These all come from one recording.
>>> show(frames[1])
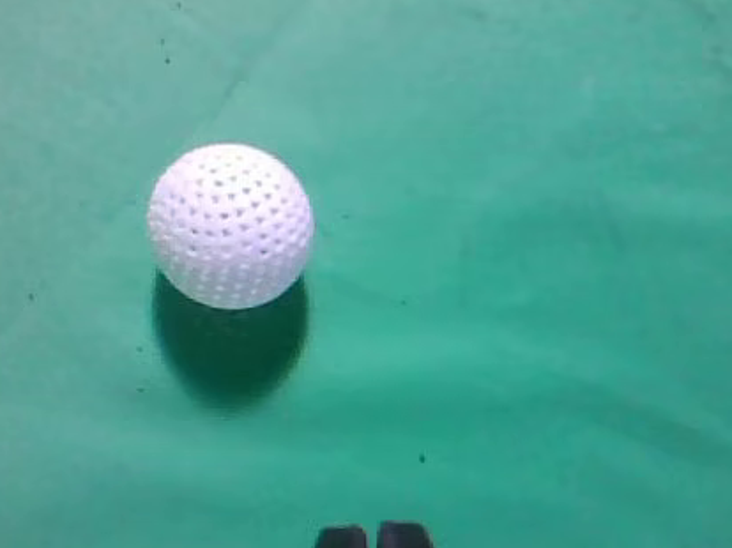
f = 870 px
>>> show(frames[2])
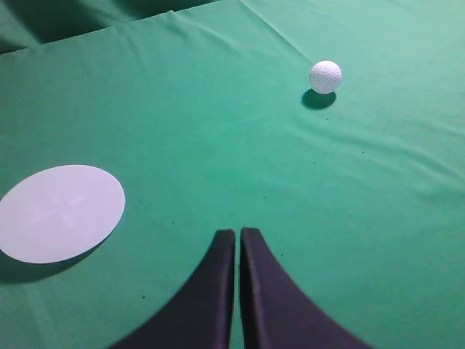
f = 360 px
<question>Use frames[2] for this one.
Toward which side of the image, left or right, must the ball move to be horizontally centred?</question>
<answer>left</answer>
